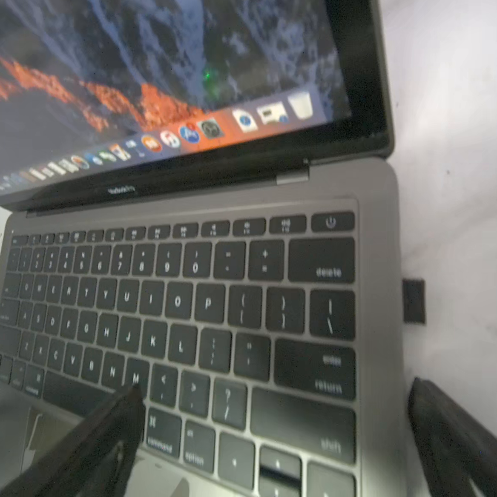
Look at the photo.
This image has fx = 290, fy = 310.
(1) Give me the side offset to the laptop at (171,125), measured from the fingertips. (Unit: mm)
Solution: 43 mm left
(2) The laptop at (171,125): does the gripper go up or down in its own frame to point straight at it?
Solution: up
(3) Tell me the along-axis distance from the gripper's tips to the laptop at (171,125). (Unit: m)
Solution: approx. 0.063 m
